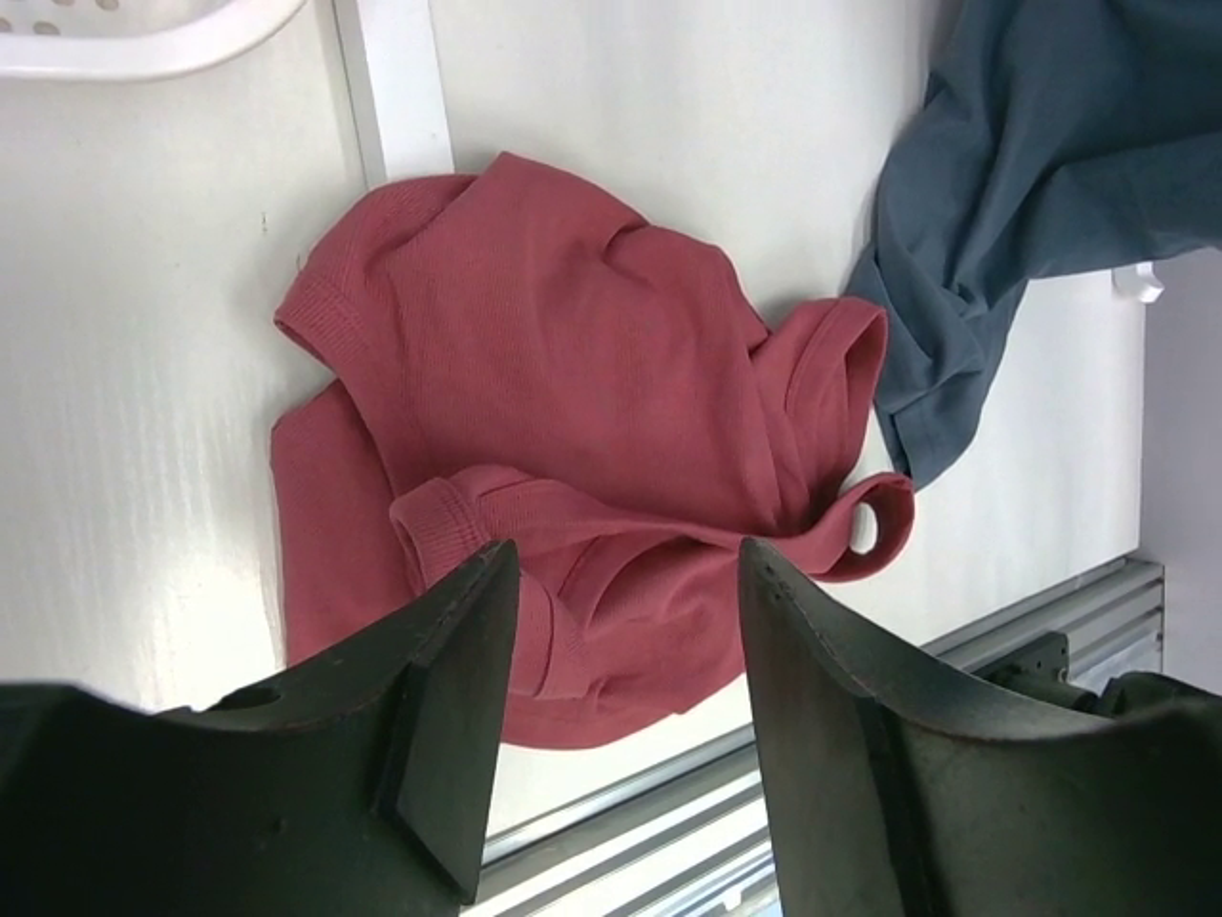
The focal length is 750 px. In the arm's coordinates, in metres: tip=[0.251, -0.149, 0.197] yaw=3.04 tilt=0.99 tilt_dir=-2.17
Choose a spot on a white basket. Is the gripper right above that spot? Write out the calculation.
White basket: at (52, 39)
Where the gripper would land: (447, 512)
Gap right in the image ≈ -0.093 m
Gap up in the image ≈ 0.115 m
Image right, in the arm's axes = (cos(yaw), sin(yaw)) = (cos(3.04), sin(3.04)) = (-0.995, 0.101)
Image up, in the arm's axes = (-sin(yaw), cos(yaw)) = (-0.101, -0.995)
Move = gap right × image right + gap up × image up = -0.093 × (-0.995, 0.101) + 0.115 × (-0.101, -0.995) = (0.081, -0.124) m
New position = tip + move = (0.251, -0.149) + (0.081, -0.124) = (0.332, -0.273) m
Length of the move = √(0.081² + (-0.124)²) = 0.148 m
Lined up (within 0.02 m)? 0.148 ≥ 0.02, so no
